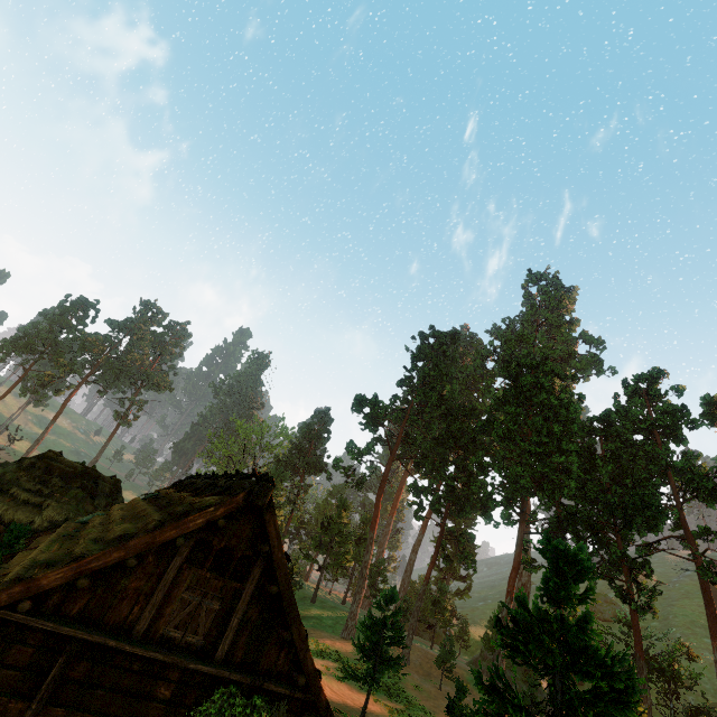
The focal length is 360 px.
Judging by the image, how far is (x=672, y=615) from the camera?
4825cm

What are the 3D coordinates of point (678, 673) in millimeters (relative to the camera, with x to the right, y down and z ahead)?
(21510, 21209, 24109)

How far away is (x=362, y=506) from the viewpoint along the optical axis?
72.6 m

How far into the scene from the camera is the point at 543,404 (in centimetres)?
3312

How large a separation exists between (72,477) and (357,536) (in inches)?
1458

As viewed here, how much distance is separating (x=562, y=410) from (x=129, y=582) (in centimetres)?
3320

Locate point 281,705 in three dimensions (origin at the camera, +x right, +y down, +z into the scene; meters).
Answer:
(-1.95, 8.81, 9.11)

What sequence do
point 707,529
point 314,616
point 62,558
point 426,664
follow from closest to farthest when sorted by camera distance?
point 62,558 → point 707,529 → point 426,664 → point 314,616

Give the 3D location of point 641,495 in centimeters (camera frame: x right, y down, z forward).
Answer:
(2074, 1006, 2628)

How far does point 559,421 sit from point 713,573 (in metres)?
13.9

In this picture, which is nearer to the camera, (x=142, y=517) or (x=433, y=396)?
(x=142, y=517)

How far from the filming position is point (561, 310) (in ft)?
187

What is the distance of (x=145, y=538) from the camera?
8352mm

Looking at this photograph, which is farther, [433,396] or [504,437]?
[433,396]

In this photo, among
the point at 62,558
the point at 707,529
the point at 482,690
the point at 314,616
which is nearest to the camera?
the point at 62,558

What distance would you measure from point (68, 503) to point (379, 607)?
1750 cm

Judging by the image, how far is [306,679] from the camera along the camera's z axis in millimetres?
9453

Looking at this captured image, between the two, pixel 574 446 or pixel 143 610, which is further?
pixel 574 446

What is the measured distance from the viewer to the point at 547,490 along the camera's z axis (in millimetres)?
28703

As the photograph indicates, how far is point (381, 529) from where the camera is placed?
74062mm

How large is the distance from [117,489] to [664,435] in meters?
43.8

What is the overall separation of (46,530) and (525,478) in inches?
1156

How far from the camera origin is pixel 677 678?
78.8 ft
